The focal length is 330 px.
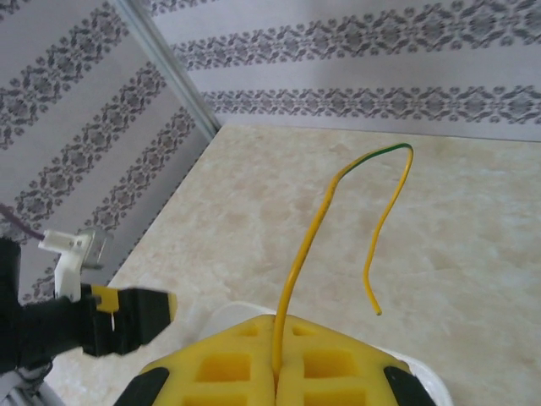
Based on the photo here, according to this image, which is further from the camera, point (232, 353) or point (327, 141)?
point (327, 141)

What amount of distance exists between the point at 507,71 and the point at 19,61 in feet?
2.566

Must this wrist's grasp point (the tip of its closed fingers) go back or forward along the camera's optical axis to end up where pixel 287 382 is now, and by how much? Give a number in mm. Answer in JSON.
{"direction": "back", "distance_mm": 31}

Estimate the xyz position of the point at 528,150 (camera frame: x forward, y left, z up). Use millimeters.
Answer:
(524, -411, 90)

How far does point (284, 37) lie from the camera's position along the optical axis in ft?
1.963

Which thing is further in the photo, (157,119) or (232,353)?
(157,119)

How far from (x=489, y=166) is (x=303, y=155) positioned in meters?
0.340

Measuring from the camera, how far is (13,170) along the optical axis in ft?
1.935

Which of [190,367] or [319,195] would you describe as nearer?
[190,367]

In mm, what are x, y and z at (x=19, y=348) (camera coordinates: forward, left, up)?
(291, 222, -126)

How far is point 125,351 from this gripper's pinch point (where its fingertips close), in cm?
30.1

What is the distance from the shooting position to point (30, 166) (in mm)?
609

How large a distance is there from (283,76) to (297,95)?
0.048 meters

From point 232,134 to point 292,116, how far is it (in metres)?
0.185

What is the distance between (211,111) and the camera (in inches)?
35.15

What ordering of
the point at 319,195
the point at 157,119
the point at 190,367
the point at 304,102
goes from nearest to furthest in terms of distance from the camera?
the point at 190,367 < the point at 319,195 < the point at 304,102 < the point at 157,119

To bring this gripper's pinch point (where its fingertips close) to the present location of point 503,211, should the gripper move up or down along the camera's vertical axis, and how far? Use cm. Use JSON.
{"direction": "up", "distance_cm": 2.8}

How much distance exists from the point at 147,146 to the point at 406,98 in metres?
0.580

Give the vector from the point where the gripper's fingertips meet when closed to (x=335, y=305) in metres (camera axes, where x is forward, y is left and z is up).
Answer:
(0.408, -0.097, -0.114)

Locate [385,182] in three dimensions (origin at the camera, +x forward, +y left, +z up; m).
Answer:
(0.594, -0.206, 0.043)

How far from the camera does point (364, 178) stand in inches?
24.38

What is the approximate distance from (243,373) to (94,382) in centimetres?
65.8

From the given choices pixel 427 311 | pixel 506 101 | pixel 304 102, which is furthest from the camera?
pixel 304 102

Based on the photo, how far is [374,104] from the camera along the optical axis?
0.625 m

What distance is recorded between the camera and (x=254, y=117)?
2.735 ft

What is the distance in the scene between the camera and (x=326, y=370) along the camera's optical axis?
2.87 inches

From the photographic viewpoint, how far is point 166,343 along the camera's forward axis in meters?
0.576
